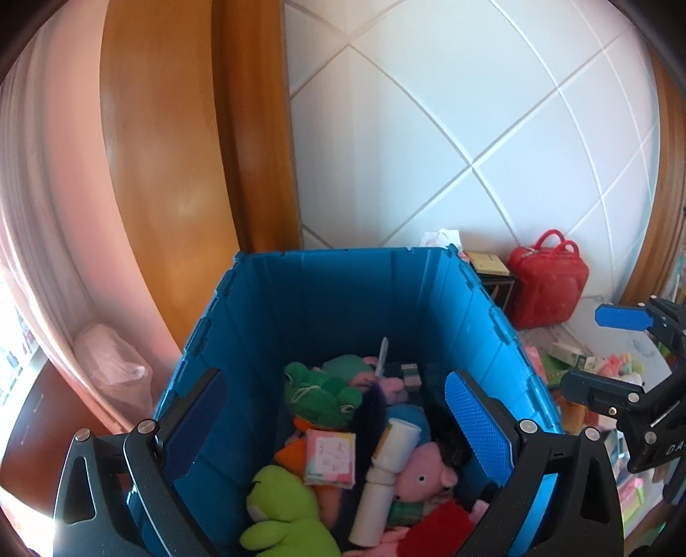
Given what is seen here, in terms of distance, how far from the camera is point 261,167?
46.6 cm

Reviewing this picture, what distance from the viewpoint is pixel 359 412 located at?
1.336ft

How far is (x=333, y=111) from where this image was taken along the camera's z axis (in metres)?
0.489

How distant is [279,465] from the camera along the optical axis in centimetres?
36.4

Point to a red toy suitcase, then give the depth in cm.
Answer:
(547, 281), 54.9 cm

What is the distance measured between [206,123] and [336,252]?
34.9 centimetres

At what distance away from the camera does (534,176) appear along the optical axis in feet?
1.784

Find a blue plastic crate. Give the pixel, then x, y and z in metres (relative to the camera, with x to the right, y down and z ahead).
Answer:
[326,296], at (-0.023, 0.008, 0.516)

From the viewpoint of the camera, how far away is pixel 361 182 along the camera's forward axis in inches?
23.27

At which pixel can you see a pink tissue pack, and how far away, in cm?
[330, 459], 32.1 cm

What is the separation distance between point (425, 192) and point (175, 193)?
573mm

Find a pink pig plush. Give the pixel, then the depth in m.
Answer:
(422, 471), 0.310 m

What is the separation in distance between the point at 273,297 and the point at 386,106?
1.611 ft

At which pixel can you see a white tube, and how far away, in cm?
[386,471], 30.6 cm

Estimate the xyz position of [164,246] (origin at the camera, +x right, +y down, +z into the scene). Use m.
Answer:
(-0.398, -0.104, 0.503)

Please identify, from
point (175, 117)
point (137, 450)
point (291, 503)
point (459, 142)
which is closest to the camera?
point (137, 450)

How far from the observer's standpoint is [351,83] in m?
0.448

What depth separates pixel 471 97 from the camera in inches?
17.50

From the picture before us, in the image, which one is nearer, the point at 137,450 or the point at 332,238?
the point at 137,450

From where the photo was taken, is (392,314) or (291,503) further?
(392,314)

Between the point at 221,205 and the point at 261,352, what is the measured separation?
0.293 m

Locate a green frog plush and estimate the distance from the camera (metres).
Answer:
(322, 392), 0.381 metres

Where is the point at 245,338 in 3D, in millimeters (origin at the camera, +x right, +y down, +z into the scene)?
(-152, 76, 412)
